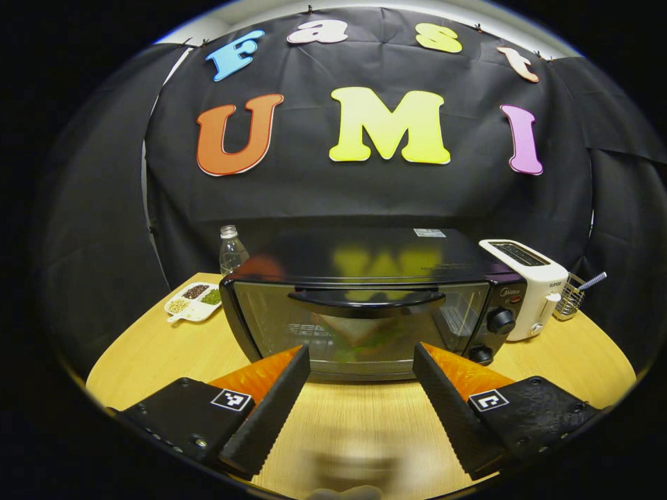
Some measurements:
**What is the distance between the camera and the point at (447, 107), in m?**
about 0.46 meters

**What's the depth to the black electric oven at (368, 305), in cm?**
about 16 centimeters

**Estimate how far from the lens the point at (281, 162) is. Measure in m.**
about 0.54 meters

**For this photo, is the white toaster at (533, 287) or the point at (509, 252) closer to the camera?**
the white toaster at (533, 287)

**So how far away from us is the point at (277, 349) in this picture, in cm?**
about 23 centimeters

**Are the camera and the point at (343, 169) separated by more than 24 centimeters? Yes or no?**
yes

